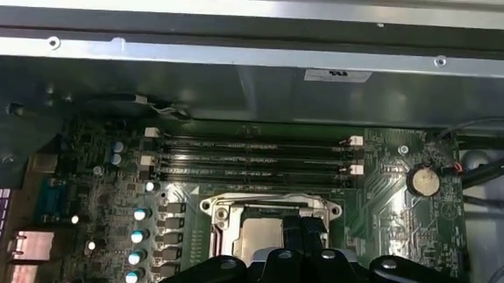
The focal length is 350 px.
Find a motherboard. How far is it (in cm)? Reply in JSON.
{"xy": [151, 197], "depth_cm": 25.6}
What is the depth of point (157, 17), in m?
0.126
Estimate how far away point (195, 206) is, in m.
0.255
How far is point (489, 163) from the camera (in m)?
0.278
